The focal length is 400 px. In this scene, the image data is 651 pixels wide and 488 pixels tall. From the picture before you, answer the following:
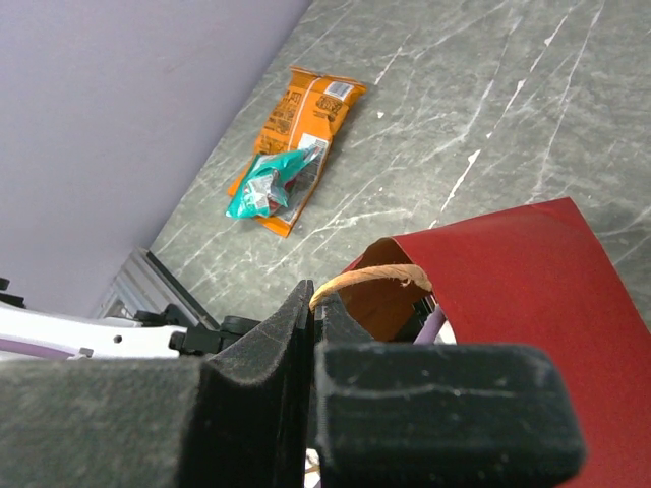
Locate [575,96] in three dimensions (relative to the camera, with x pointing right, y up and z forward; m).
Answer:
(0.307, 0.184, 0.502)

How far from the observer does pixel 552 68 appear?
0.529m

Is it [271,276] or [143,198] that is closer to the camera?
[271,276]

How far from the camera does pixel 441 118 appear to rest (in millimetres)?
587

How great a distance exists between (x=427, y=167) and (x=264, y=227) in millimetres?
289

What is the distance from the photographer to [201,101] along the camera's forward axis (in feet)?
2.624

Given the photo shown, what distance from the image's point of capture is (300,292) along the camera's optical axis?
0.139m

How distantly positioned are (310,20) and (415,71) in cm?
30.8

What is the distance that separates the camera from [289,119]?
694mm

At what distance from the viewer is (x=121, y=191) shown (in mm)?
768

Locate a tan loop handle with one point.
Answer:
[371,272]

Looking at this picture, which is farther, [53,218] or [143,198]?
[143,198]

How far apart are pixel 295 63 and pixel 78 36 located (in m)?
0.369

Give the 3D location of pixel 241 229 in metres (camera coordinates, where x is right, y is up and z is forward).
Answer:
(-0.163, 0.021, 0.713)

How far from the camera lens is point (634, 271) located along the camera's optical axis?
0.412 m

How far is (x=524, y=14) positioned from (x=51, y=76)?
723 mm

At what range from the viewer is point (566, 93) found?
20.05 inches

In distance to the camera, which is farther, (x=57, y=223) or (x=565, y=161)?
(x=57, y=223)
